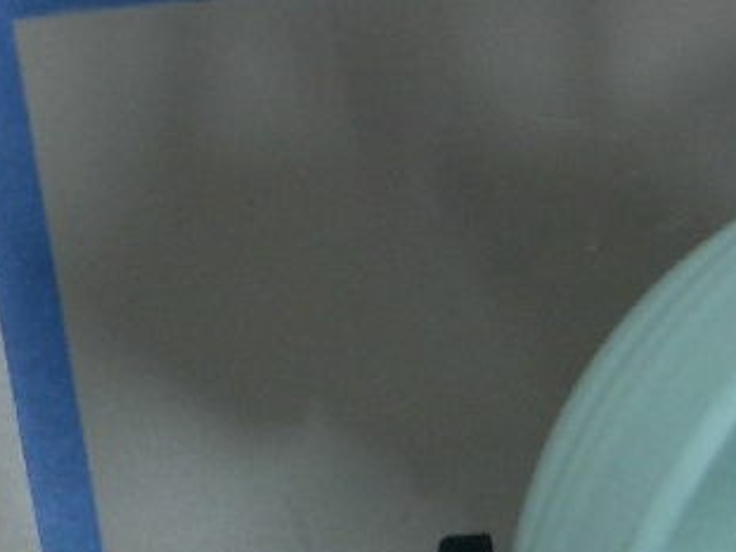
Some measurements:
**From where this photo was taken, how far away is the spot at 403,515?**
201 millimetres

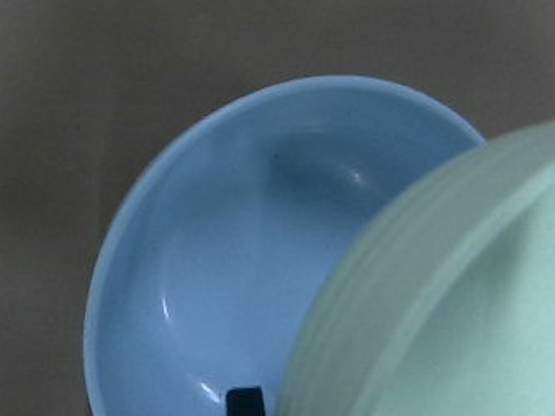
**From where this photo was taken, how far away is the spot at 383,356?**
112 millimetres

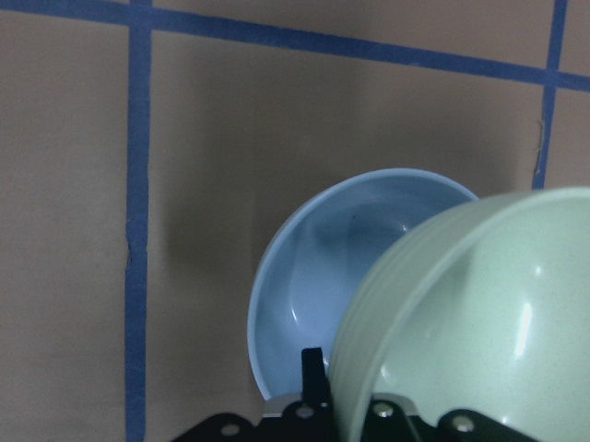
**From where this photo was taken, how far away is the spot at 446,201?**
209 millimetres

